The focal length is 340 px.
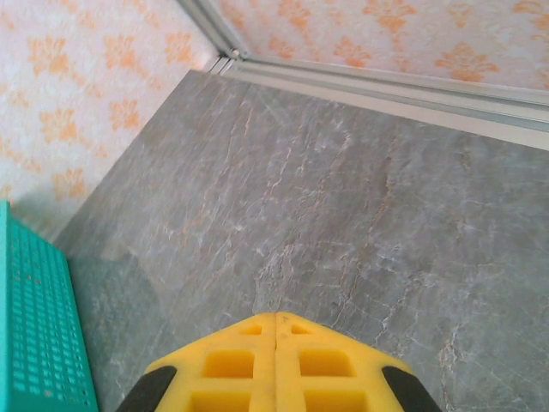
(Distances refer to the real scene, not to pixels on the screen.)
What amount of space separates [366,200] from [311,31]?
27.1 centimetres

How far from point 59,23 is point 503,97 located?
21.29 inches

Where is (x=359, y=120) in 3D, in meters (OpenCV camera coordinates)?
(0.080, -0.080, 0.326)

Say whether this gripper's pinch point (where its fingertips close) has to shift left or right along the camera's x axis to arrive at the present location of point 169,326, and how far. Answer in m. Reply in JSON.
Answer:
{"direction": "left", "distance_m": 0.107}

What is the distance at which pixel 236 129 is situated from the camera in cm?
42.5

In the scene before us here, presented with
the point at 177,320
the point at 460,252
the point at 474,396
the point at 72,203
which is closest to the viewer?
the point at 474,396

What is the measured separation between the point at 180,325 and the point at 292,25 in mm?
396

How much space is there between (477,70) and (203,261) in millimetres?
328

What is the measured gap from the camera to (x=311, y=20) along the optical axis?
1.359 ft

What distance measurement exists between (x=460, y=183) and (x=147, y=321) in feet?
1.04

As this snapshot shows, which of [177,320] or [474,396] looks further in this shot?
[177,320]

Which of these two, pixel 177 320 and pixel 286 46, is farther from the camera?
pixel 286 46

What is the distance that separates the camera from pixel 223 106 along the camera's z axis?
468mm

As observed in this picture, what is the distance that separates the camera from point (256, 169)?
14.51 inches

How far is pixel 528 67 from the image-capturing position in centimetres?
28.4

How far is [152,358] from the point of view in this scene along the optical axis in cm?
31.9

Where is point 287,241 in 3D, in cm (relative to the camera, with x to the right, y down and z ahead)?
(0.9, 3.4, 30.2)

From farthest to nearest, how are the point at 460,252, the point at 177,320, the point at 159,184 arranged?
the point at 159,184 → the point at 177,320 → the point at 460,252

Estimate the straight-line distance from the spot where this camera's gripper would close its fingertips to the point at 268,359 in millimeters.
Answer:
28

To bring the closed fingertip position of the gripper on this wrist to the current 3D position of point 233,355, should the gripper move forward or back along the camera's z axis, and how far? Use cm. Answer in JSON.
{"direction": "back", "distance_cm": 2.3}

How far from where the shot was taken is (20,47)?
1.425 ft

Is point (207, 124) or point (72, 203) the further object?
point (72, 203)

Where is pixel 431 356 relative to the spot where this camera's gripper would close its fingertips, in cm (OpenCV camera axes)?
(9.5, 5.9, 11.2)

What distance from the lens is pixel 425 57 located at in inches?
13.72

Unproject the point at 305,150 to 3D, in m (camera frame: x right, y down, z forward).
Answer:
(0.029, -0.054, 0.344)

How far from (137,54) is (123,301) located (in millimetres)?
378

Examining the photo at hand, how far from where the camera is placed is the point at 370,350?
0.07m
